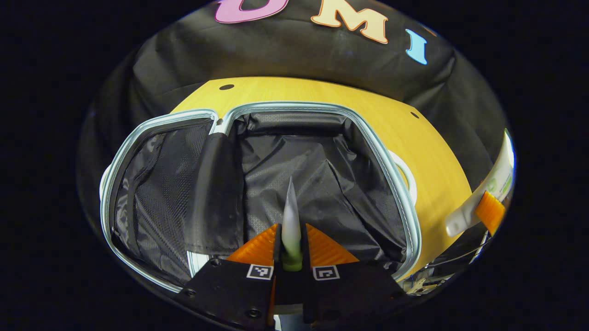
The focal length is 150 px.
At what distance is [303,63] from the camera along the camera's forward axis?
417 mm

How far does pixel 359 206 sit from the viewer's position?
0.604ft

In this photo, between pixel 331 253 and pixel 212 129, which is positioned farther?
pixel 212 129

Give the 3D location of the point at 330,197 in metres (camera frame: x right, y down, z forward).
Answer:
(0.051, 0.047, 0.199)

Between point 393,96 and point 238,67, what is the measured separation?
708 millimetres

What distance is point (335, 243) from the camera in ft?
0.320

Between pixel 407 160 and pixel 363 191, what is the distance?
0.680ft

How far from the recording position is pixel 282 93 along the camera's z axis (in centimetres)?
39.4

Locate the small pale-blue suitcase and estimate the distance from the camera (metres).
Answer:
(395,184), 0.149 metres

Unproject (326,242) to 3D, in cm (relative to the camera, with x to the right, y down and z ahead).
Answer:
(2.5, 6.6, 10.0)

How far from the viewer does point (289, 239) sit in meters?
0.103

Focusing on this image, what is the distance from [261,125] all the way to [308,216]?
0.181 m

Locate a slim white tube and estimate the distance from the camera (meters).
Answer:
[291,216], 0.121 meters

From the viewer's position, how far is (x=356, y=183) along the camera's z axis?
8.15 inches

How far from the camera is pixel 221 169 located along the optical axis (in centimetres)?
15.5

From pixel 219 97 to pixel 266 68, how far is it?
9.38 inches

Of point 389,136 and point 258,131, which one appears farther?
point 389,136

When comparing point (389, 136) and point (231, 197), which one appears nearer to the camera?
point (231, 197)

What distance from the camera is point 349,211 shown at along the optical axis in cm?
18.6
